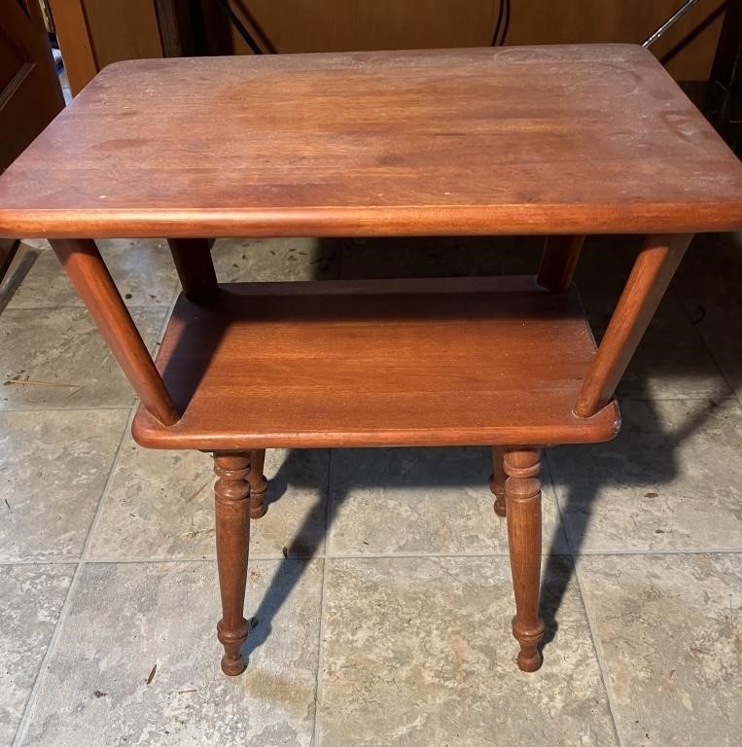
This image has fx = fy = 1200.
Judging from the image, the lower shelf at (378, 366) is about 42 cm long.
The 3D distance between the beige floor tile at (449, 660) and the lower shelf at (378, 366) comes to 35 cm.
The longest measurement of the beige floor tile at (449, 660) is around 31 cm.
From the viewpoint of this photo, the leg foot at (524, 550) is 122 cm away.
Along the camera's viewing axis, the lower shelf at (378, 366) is 119 cm out.
